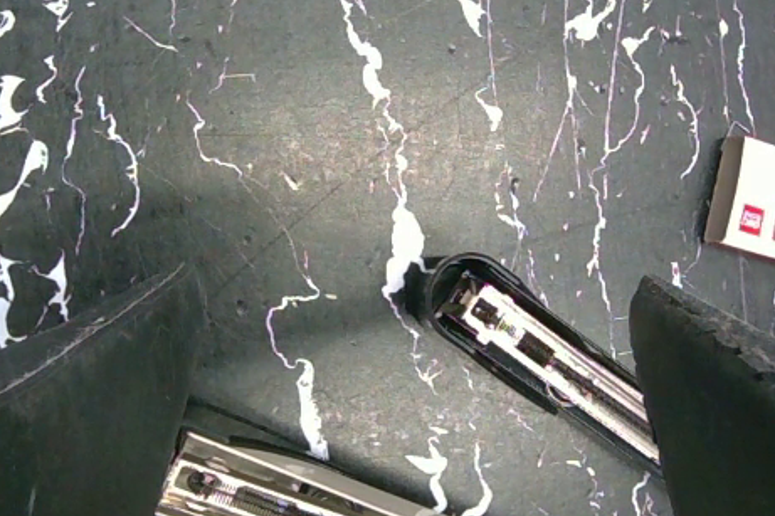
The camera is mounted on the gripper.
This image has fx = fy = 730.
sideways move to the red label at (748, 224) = 12cm to the right
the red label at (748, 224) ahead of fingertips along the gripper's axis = 7cm
